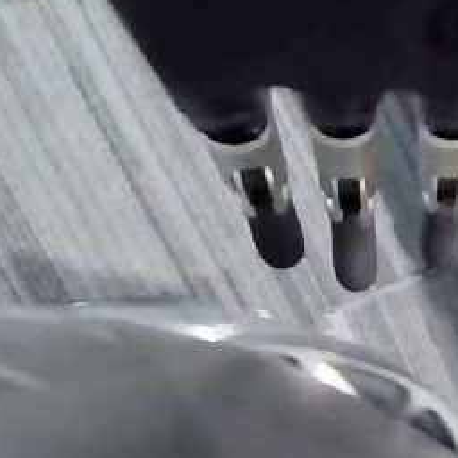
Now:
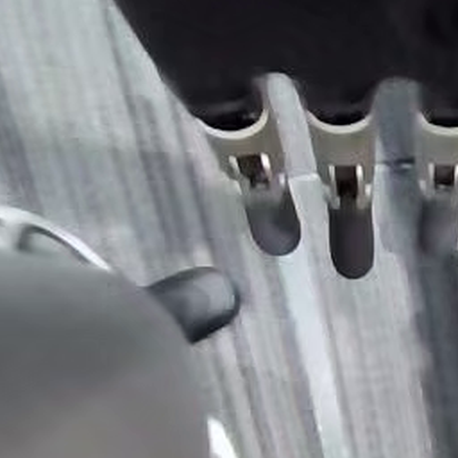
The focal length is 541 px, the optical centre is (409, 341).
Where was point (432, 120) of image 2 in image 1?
on the gripper
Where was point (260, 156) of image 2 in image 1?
on the gripper
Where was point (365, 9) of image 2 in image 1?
on the gripper
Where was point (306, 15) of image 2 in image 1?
on the gripper
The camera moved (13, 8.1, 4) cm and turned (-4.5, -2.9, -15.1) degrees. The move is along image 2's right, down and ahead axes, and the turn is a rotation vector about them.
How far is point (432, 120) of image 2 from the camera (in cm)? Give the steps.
Match in image 1: it moves with the camera, so can't triangulate
Estimated depth ≈ 13.1 cm
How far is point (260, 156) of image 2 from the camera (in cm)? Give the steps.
Match in image 1: it moves with the camera, so can't triangulate
Estimated depth ≈ 13.2 cm
